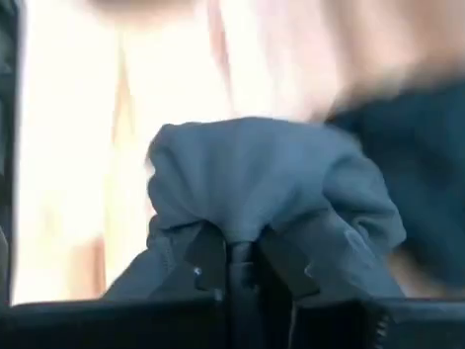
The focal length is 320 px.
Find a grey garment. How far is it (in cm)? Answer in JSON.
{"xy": [254, 172], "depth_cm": 9.9}
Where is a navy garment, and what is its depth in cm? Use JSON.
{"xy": [440, 134], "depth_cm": 19.9}
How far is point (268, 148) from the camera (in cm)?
10.3
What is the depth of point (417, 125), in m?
0.206
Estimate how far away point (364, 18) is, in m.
0.256
